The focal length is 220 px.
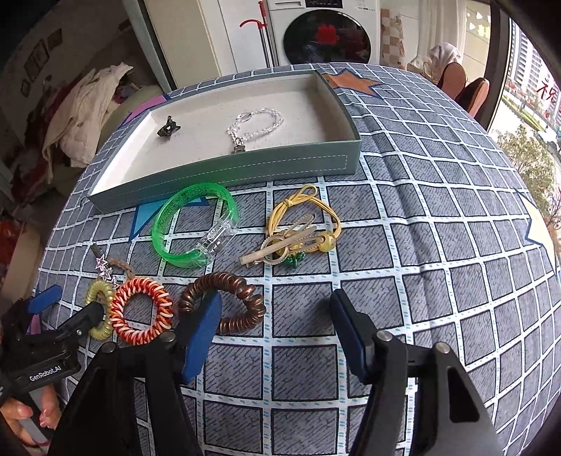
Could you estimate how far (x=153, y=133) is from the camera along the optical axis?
282 mm

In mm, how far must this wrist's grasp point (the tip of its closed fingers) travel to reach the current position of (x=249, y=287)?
19

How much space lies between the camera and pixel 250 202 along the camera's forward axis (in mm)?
174

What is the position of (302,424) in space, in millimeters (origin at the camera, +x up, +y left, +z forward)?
(-105, -16, 88)

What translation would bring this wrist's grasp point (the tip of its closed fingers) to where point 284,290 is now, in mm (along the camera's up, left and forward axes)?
(4, -5, 3)

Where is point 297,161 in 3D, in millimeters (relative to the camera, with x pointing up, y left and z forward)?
(61, -18, 160)

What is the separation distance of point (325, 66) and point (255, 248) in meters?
0.448

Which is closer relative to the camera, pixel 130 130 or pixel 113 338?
pixel 113 338

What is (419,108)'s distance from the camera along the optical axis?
0.225 metres

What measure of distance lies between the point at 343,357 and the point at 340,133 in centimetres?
19.0

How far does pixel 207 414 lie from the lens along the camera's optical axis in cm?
9.6

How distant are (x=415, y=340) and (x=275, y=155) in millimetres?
161

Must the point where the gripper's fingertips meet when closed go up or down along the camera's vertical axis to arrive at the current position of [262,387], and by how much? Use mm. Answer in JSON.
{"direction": "down", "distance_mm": 49}

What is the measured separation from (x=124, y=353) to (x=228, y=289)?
72mm

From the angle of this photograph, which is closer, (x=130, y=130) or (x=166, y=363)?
(x=166, y=363)

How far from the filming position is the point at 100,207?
19.3 cm

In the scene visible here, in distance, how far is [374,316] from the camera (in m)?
0.115

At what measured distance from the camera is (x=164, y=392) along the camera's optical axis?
4.7 centimetres

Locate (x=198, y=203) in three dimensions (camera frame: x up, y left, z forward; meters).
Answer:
(0.032, 0.068, 0.183)

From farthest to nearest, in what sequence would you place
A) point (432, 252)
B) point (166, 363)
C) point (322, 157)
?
point (322, 157)
point (432, 252)
point (166, 363)

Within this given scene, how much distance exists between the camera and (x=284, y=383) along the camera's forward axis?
0.341 ft

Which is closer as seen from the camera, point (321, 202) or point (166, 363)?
point (166, 363)

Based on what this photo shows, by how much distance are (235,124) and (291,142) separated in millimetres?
83

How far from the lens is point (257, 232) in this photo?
15.8cm

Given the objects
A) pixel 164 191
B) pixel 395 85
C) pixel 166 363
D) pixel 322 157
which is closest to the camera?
pixel 166 363

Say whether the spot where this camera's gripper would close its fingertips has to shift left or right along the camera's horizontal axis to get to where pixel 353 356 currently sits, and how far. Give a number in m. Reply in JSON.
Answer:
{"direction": "right", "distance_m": 0.030}

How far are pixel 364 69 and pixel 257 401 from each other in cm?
55.3
